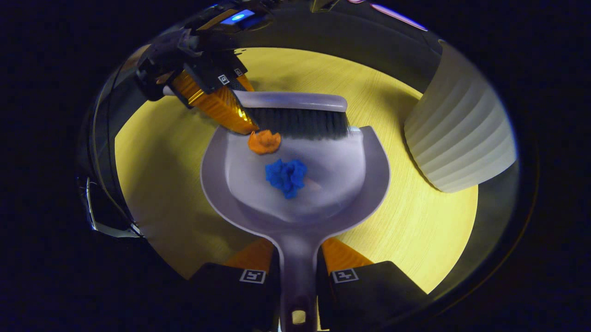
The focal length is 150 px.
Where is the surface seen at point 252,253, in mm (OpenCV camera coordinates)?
(-33, 72, 92)

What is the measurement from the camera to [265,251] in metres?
0.097

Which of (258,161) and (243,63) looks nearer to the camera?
(258,161)

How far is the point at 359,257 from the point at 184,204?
218 mm

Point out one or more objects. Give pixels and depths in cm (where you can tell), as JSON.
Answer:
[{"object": "orange wad", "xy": [264, 142], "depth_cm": 16.3}, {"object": "broom", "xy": [296, 110], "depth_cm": 15.6}, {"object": "desktop", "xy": [156, 171]}, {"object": "lilac dustpan", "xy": [323, 185], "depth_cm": 15.9}, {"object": "blue paper wad", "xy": [286, 176], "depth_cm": 15.7}, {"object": "bin", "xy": [461, 133]}]

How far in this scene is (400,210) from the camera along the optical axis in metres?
0.146

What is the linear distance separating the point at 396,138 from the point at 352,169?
0.365 ft

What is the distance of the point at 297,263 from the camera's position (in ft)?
0.287

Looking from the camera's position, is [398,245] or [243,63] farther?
[243,63]

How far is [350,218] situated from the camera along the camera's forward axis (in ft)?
0.413

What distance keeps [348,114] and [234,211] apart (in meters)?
0.219

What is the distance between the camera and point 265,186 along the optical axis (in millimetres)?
163

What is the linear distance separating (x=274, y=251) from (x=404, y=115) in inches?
12.42

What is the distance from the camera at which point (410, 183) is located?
0.521 feet

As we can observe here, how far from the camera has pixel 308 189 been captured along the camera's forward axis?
0.523ft

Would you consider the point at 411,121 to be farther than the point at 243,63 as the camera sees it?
No

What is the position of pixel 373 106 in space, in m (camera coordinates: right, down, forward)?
(0.139, -0.129, 0.217)

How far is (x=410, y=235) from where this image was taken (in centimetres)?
13.0
